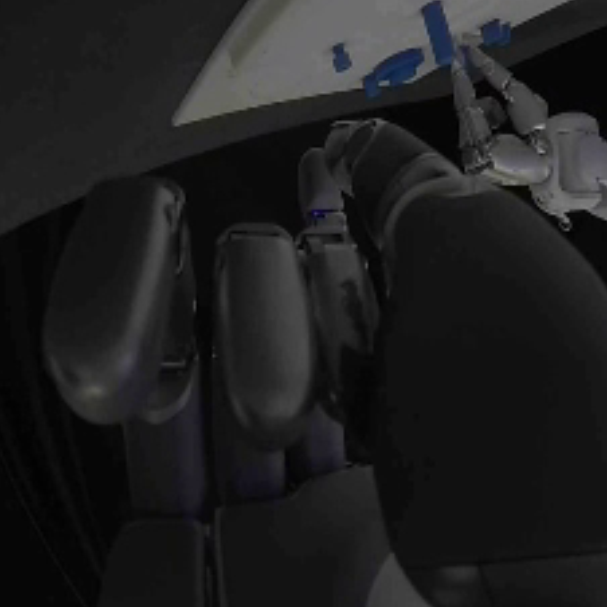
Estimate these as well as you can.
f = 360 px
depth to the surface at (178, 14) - 153 millimetres
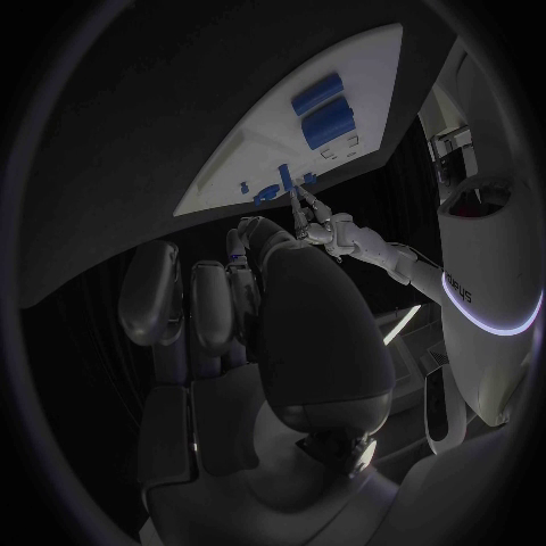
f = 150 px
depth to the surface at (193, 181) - 184 millimetres
